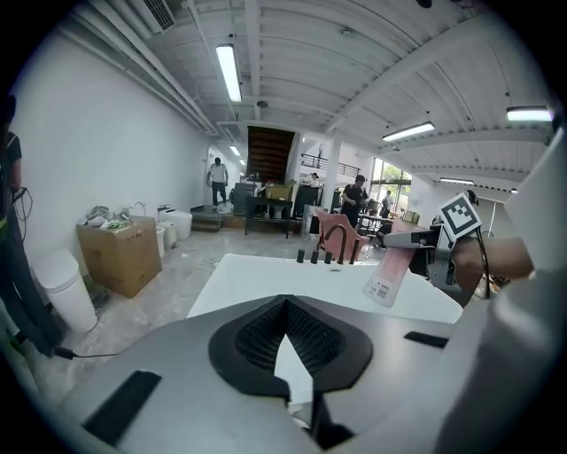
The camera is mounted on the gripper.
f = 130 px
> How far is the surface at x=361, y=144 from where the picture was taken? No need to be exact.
318 cm
